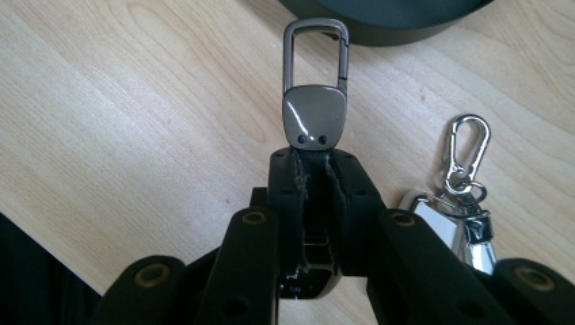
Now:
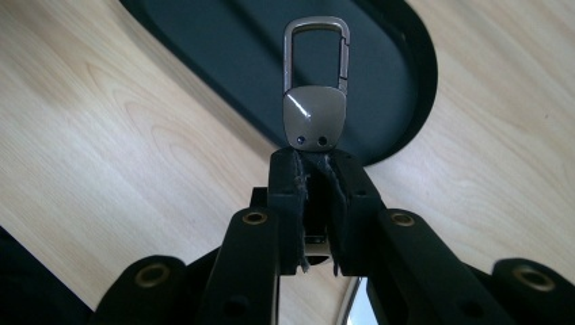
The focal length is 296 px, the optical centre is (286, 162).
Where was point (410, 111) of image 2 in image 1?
out of view
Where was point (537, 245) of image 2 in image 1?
out of view
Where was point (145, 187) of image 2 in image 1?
[97, 71]
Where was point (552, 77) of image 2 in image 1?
out of view
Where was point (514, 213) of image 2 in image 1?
out of view
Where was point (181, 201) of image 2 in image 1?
[149, 92]
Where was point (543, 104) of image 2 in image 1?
out of view
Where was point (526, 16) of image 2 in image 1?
out of view
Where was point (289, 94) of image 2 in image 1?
moved
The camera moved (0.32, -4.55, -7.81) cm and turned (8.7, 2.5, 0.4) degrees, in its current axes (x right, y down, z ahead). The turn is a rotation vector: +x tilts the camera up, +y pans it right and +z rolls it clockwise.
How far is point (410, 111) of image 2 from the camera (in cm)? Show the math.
In image 1: out of view, so can't triangulate
Estimated depth ≈ 25.4 cm
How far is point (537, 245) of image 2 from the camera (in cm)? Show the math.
In image 1: out of view, so can't triangulate
Estimated depth ≈ 25.7 cm
